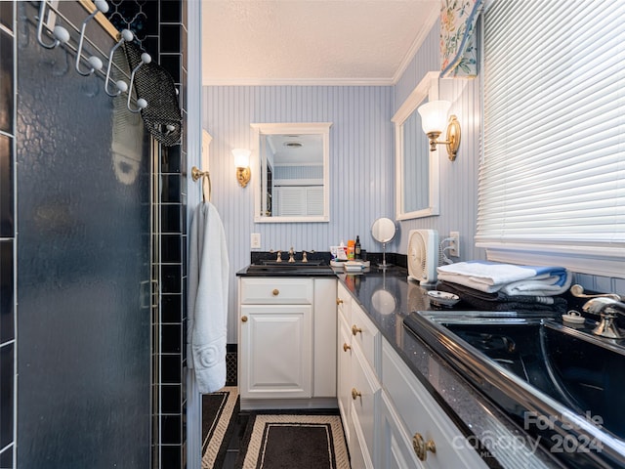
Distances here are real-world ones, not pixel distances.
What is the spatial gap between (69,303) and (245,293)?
1.34m

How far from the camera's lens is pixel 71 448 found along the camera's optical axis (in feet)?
2.24

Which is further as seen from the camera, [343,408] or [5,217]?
[343,408]

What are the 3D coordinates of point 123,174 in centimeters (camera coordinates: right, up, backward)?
(-60, 19, -91)

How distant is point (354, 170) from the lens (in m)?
2.58

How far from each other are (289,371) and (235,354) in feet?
2.42

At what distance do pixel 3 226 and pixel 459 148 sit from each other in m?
1.74

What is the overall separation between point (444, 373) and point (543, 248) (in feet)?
2.28

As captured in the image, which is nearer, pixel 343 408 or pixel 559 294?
pixel 559 294

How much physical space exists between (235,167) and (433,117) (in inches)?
65.5

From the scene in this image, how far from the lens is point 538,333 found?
30.8 inches

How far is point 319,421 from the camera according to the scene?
1906mm

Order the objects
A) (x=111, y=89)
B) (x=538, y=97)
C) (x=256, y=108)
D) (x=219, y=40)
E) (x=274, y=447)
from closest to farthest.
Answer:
(x=111, y=89), (x=538, y=97), (x=274, y=447), (x=219, y=40), (x=256, y=108)

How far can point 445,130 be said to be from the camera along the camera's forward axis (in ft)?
5.40

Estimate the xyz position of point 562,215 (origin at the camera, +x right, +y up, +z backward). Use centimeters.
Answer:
(78, 6, -91)

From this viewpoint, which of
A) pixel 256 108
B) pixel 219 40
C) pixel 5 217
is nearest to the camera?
pixel 5 217

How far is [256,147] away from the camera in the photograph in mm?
2547

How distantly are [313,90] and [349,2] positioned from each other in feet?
2.85

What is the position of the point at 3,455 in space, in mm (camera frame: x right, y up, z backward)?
(-537, -385, -505)

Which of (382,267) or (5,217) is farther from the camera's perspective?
(382,267)

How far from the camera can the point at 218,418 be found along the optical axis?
1939mm

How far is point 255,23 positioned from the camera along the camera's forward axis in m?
1.90

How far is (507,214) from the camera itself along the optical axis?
117 cm
